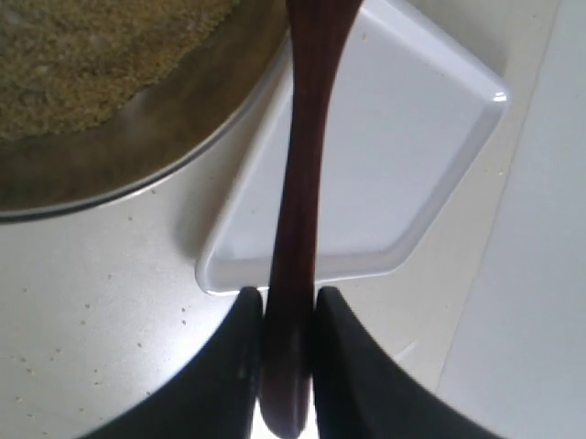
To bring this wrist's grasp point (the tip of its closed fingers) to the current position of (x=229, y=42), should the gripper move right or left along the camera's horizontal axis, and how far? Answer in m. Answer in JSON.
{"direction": "left", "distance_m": 0.018}

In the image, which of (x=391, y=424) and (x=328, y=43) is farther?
(x=328, y=43)

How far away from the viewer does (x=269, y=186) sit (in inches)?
10.48

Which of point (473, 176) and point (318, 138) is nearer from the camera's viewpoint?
point (318, 138)

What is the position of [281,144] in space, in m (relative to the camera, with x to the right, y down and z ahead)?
(-0.005, -0.032, 0.252)

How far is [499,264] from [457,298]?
0.334ft

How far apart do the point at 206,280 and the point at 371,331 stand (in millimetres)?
318

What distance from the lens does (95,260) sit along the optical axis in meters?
0.217

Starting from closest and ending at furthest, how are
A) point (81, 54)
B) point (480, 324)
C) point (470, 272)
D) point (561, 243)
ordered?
point (81, 54) < point (561, 243) < point (470, 272) < point (480, 324)

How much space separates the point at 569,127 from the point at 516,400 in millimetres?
515

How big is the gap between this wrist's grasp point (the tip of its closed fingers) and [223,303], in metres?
0.195

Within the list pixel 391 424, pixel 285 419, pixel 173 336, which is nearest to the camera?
pixel 391 424

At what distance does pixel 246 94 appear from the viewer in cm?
13.5

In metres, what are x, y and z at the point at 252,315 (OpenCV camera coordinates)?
(-0.008, 0.025, 0.098)

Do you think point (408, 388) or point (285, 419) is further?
point (285, 419)

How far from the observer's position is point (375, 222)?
379 millimetres

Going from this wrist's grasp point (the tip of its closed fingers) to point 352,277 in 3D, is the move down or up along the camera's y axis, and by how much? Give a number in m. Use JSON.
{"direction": "down", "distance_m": 0.035}

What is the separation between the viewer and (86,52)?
12.8 centimetres

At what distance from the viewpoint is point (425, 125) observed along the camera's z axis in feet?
1.118

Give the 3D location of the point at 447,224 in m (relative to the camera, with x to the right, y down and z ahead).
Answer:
(0.168, 0.026, 0.487)

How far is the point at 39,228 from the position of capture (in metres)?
0.190

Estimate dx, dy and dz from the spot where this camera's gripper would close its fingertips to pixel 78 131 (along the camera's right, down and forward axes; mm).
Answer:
(-62, -52, 13)

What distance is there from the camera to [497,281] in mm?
631

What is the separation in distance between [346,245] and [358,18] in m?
0.187

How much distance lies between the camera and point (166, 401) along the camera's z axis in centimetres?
6.8

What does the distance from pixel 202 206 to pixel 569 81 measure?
34.7 centimetres
